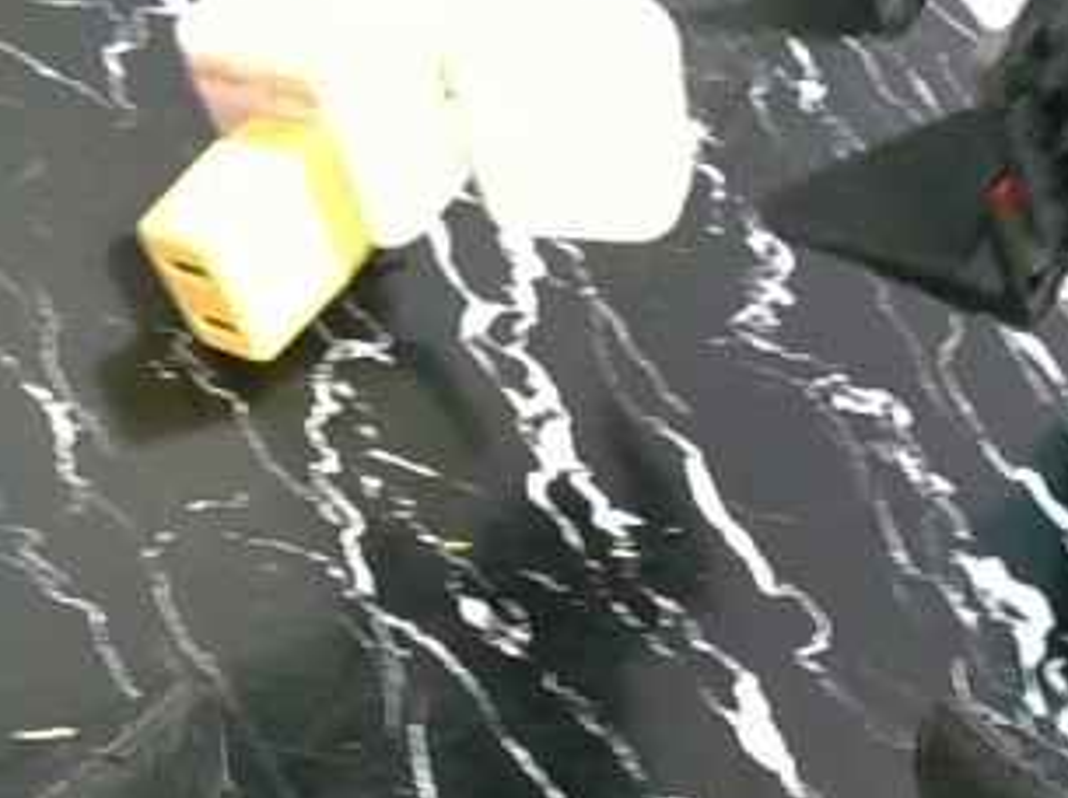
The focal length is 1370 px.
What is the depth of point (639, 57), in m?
0.316
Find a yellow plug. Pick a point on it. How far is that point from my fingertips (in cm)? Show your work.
Where the fingertips would meet: at (572, 746), depth ≈ 14.9 cm
Yellow plug: at (253, 243), depth ≈ 31.9 cm
Forward = object depth − fingertip depth = 31.9 − 14.9 = 17.0 cm
Right of the fingertips ≈ -7.7 cm
Down from the fingertips ≈ -9.6 cm
Distance = √(forward² + right² + down²) = √(17.0² + (-7.7)² + (-9.6)²) = 21.0 cm
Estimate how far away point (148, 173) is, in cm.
36.4
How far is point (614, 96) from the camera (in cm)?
32.3
